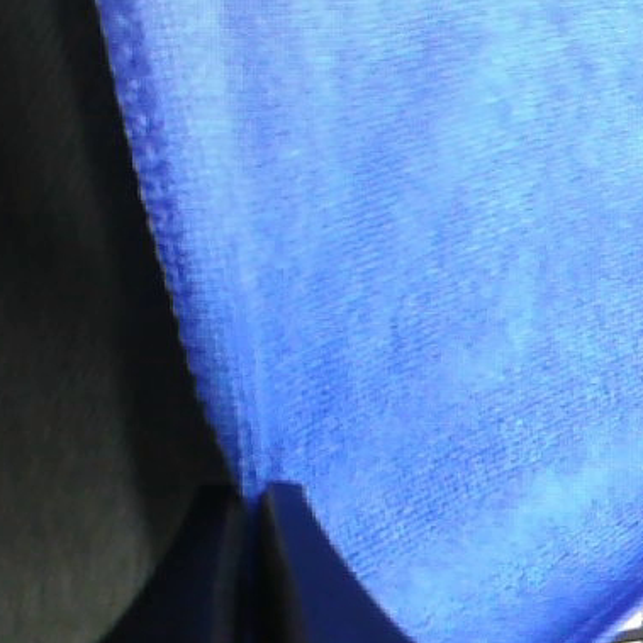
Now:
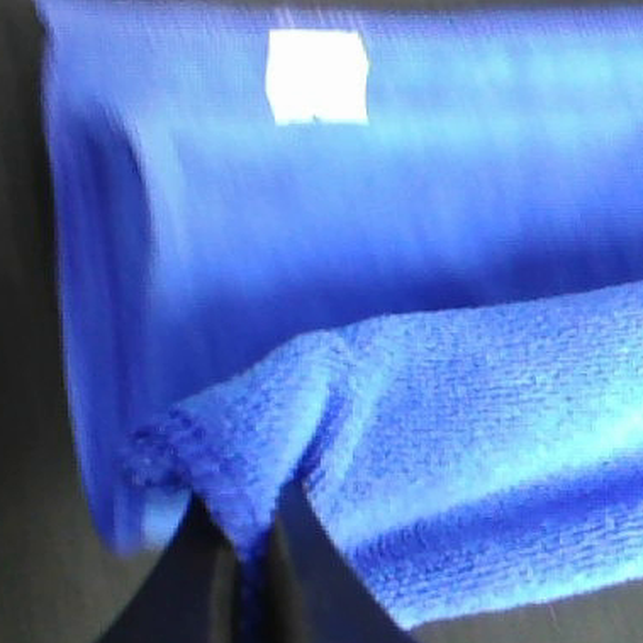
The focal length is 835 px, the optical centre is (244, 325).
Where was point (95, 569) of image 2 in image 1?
out of view
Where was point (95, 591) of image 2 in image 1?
out of view
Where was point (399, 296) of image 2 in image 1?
out of view
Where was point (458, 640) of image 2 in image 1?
out of view
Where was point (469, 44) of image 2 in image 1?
out of view
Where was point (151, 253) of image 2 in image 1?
out of view
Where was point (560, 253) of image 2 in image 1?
out of view
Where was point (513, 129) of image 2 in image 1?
out of view
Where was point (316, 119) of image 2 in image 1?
out of view
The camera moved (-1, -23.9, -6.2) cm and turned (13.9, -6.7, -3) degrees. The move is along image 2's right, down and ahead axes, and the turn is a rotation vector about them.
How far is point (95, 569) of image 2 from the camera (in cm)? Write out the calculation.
In image 1: out of view, so can't triangulate
Estimated depth ≈ 19.9 cm
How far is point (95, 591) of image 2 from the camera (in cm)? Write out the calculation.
In image 1: out of view, so can't triangulate
Estimated depth ≈ 19.9 cm
